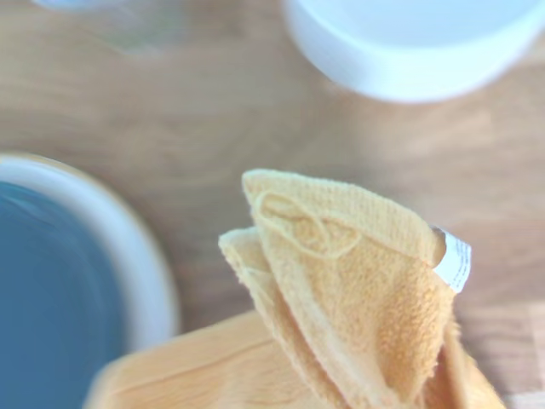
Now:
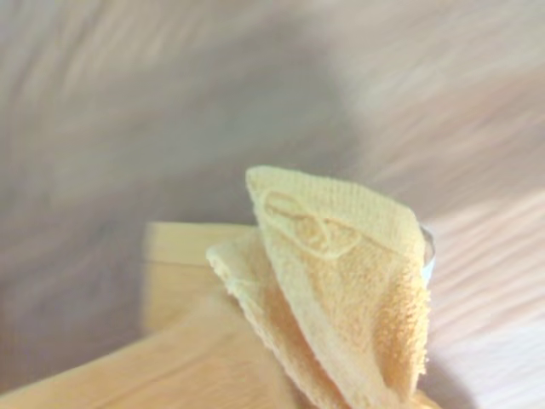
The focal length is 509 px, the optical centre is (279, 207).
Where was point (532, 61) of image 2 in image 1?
out of view
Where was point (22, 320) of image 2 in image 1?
[215, 319]
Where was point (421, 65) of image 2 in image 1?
out of view
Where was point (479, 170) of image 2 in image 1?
out of view
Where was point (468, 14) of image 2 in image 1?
out of view
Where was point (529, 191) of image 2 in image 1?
out of view
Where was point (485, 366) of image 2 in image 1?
out of view
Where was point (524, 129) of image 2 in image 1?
out of view
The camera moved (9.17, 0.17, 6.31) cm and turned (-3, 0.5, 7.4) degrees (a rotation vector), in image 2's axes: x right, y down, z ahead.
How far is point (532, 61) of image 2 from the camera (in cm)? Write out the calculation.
In image 1: out of view, so can't triangulate
Depth by eye ≈ 23.0 cm
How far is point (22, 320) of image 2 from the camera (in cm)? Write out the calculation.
In image 1: (215, 319)
Lens distortion: small
With the camera's turn undone = (215, 319) rotated by (3, -0.5, -7.4) degrees = (224, 299)
Disparity in x = 224 - 22 = 202 px
Pixels from centre = 224 - 279 = -55 px
Depth = (focal length * move right - pixels from centre * move ahead) / disparity = (509 * 9.17 - (-55) * 6.31) / 202 = (4667.53 - (-347.05)) / 202 = 5014.58 / 202 = 24.8 cm
